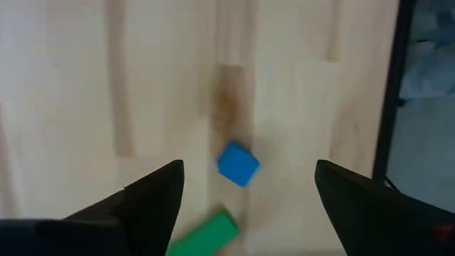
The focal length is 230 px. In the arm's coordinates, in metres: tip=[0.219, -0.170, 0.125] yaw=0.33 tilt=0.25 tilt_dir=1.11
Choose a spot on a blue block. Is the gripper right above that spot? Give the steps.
Blue block: pixel (237, 163)
Spot straight below the gripper: (216, 127)
Error right in the picture ≈ 0.017 m
Error up in the picture ≈ -0.031 m
Picture right, in the arm's axes = (cos(yaw), sin(yaw)) = (cos(0.33), sin(0.33)) = (0.946, 0.324)
Picture up, in the arm's axes = (-sin(yaw), cos(yaw)) = (-0.324, 0.946)
Move = error right · picture right + error up · picture up = 0.017 · (0.946, 0.324) + (-0.031) · (-0.324, 0.946) = (0.026, -0.024) m
New position = tip + move = (0.219, -0.170) + (0.026, -0.024) = (0.245, -0.194) m
Distance to move = √(0.026² + (-0.024)²) = 0.035 m
Lined up (within 0.02 m)? 0.035 ≥ 0.02, so no
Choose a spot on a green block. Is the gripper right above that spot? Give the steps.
Green block: pixel (212, 235)
Spot straight below the gripper: (216, 127)
Error right in the picture ≈ -0.008 m
Error up in the picture ≈ -0.116 m
Picture right, in the arm's axes = (cos(yaw), sin(yaw)) = (cos(0.33), sin(0.33)) = (0.946, 0.324)
Picture up, in the arm's axes = (-sin(yaw), cos(yaw)) = (-0.324, 0.946)
Move = error right · picture right + error up · picture up = -0.008 · (0.946, 0.324) + (-0.116) · (-0.324, 0.946) = (0.030, -0.112) m
New position = tip + move = (0.219, -0.170) + (0.030, -0.112) = (0.249, -0.282) m
Distance to move = √(0.030² + (-0.112)²) = 0.116 m
Lined up (within 0.02 m)? 0.116 ≥ 0.02, so no
